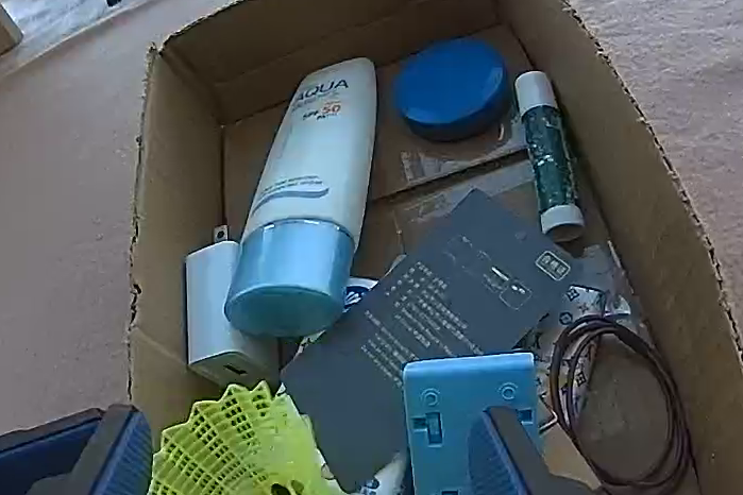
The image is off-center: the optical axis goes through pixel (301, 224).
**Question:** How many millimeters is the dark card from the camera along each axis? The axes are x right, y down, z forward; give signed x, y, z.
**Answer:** [56, 8, 203]

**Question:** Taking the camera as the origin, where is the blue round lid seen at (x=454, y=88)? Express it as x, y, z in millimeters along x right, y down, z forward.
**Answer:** [61, -67, 263]

